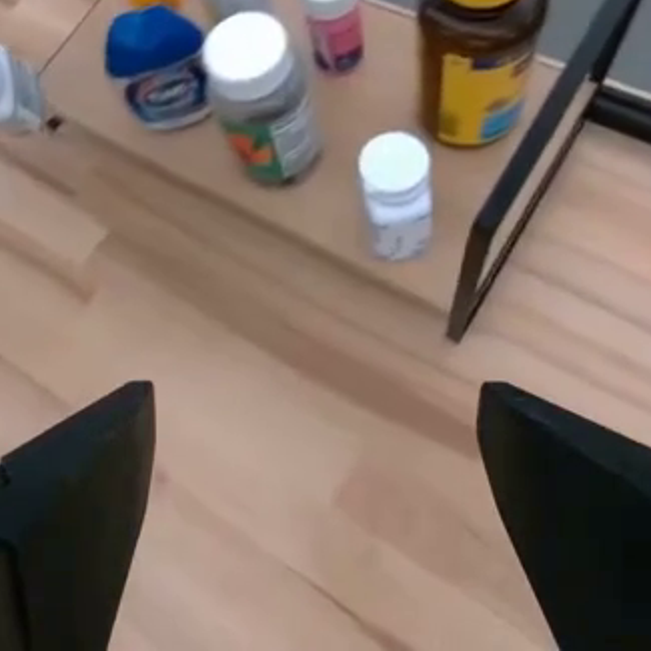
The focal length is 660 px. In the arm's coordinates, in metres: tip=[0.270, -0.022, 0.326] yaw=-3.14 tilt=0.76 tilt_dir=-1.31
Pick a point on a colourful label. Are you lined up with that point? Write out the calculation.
Colourful label: pixel (483, 81)
Going straight down, the gripper lands at: (405, 510)
Error right in the picture ≈ 0.066 m
Error up in the picture ≈ 0.229 m
Picture right, in the arm's axes = (cos(yaw), sin(yaw)) = (cos(-3.14), sin(-3.14)) = (-1.000, -0.002)
Picture up, in the arm's axes = (-sin(yaw), cos(yaw)) = (0.002, -1.000)
Move = error right × picture right + error up × picture up = 0.066 × (-1.000, -0.002) + 0.229 × (0.002, -1.000) = (-0.066, -0.229) m
Target = tip + move = (0.270, -0.022) + (-0.066, -0.229) = (0.204, -0.251) m
Distance to move = √((-0.066)² + (-0.229)²) = 0.238 m
Lined up (within 0.02 m)? 0.238 ≥ 0.02, so no
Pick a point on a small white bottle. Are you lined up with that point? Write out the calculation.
Small white bottle: pixel (395, 161)
Going straight down, the gripper lands at: (405, 510)
Error right in the picture ≈ 0.013 m
Error up in the picture ≈ 0.178 m
Picture right, in the arm's axes = (cos(yaw), sin(yaw)) = (cos(-3.14), sin(-3.14)) = (-1.000, -0.002)
Picture up, in the arm's axes = (-sin(yaw), cos(yaw)) = (0.002, -1.000)
Move = error right × picture right + error up × picture up = 0.013 × (-1.000, -0.002) + 0.178 × (0.002, -1.000) = (-0.013, -0.178) m
Target = tip + move = (0.270, -0.022) + (-0.013, -0.178) = (0.257, -0.200) m
Distance to move = √((-0.013)² + (-0.178)²) = 0.178 m
Lined up (within 0.02 m)? 0.178 ≥ 0.02, so no
